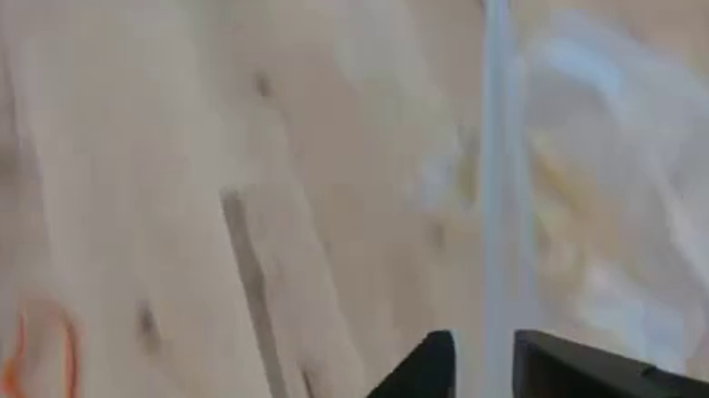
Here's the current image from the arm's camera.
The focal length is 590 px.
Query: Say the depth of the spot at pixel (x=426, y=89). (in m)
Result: ~0.333 metres
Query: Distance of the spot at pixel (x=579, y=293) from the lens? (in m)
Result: ~0.278 metres
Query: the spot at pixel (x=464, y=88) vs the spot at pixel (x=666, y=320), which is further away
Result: the spot at pixel (x=464, y=88)
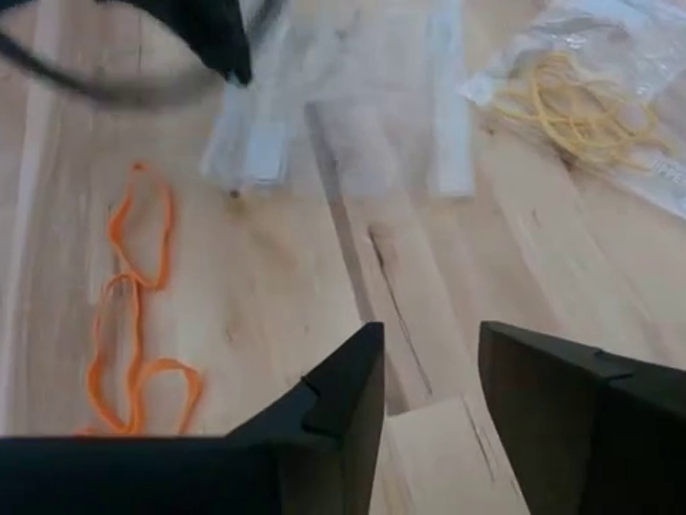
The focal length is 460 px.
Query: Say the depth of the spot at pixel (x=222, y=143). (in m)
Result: ~0.290 metres
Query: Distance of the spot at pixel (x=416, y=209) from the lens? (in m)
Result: ~0.248 metres
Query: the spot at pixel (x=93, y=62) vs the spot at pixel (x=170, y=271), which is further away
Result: the spot at pixel (x=93, y=62)
